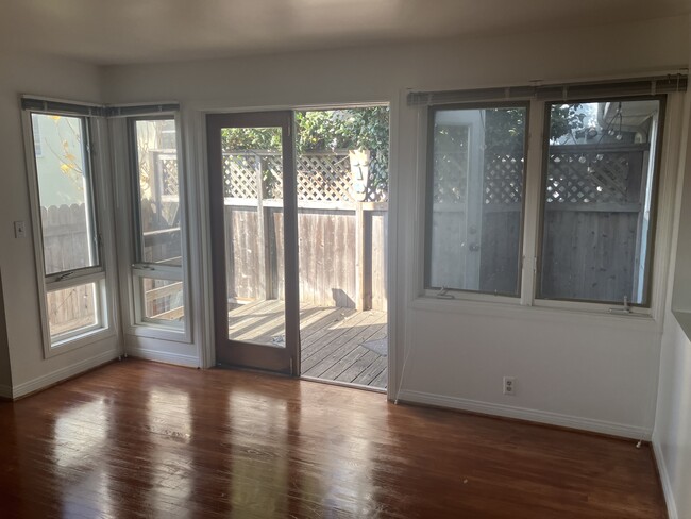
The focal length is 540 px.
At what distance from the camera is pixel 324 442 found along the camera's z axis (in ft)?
10.4

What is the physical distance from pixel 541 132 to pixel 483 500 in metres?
2.07

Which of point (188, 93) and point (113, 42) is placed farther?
point (188, 93)

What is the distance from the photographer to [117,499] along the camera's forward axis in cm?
263

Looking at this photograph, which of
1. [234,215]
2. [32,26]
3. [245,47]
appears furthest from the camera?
[234,215]

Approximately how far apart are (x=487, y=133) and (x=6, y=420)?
355 centimetres

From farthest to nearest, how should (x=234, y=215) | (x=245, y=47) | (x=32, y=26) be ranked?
(x=234, y=215), (x=245, y=47), (x=32, y=26)

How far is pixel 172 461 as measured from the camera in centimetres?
298

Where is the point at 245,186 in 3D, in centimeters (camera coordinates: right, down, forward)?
(-76, -55, 414)

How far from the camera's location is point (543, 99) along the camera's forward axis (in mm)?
3139

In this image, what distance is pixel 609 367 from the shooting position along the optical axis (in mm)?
3189

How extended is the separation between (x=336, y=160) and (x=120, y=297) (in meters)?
2.94

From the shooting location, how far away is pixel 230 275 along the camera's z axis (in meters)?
4.33

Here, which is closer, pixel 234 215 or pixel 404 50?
pixel 404 50

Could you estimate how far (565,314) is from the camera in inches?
128

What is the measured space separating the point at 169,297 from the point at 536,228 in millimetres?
2941

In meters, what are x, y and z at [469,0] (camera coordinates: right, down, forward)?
(0.58, -1.21, 2.54)

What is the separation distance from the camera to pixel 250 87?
390 cm

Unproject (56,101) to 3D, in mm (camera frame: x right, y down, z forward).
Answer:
(-2063, -1128, 3883)

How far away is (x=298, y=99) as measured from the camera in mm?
3764

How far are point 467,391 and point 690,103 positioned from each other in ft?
6.83

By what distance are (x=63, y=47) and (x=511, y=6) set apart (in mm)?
2854

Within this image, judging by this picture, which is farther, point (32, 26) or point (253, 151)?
point (253, 151)
